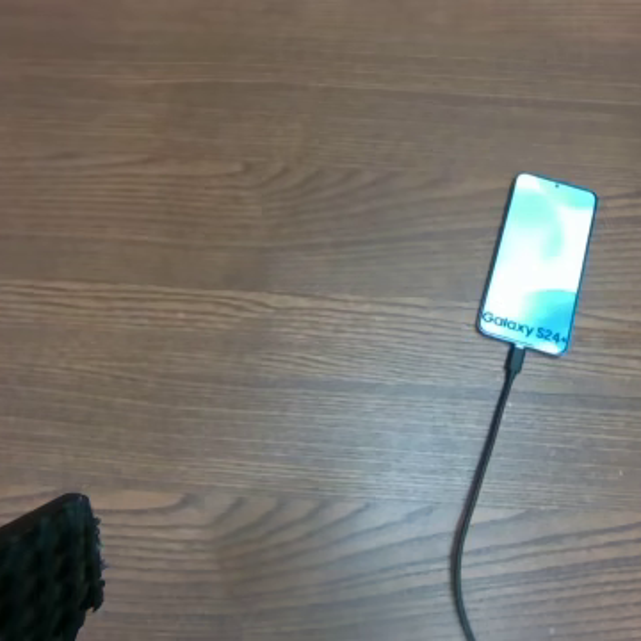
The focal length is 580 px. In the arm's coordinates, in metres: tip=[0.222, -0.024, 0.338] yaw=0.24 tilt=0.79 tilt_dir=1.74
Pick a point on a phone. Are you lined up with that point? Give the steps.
Phone: at (527, 310)
Where the gripper would land if it went straight down: (337, 522)
Offset right in the picture ≈ 0.149 m
Offset up in the picture ≈ 0.167 m
Picture right, in the arm's axes = (cos(yaw), sin(yaw)) = (cos(0.24), sin(0.24)) = (0.971, 0.238)
Picture up, in the arm's axes = (-sin(yaw), cos(yaw)) = (-0.238, 0.971)
Move = offset right × picture right + offset up × picture up = 0.149 × (0.971, 0.238) + 0.167 × (-0.238, 0.971) = (0.105, 0.198) m
Target = tip + move = (0.222, -0.024) + (0.105, 0.198) = (0.327, 0.174) m
Length of the move = √(0.105² + 0.198²) = 0.224 m
Lined up (within 0.02 m)? 0.224 ≥ 0.02, so no
